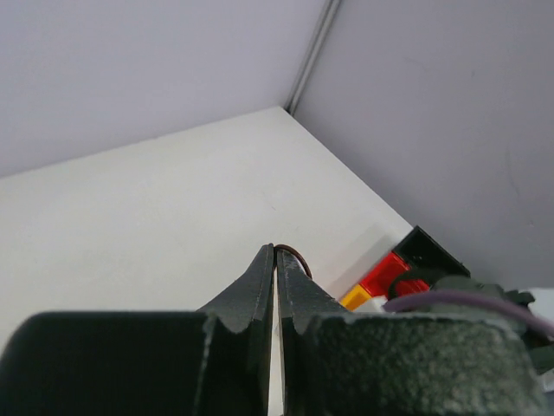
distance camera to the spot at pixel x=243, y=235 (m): 0.662
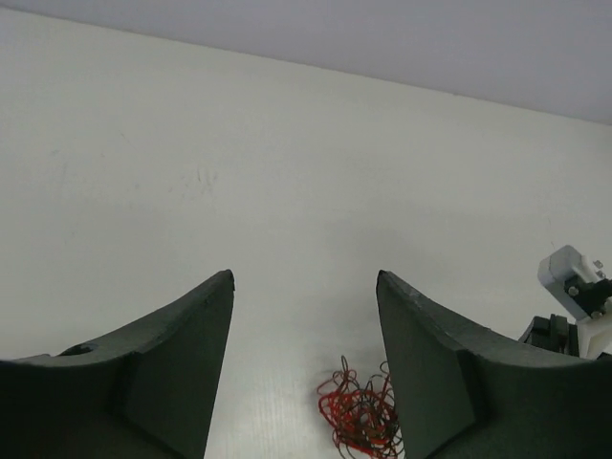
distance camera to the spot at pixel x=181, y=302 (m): 0.106
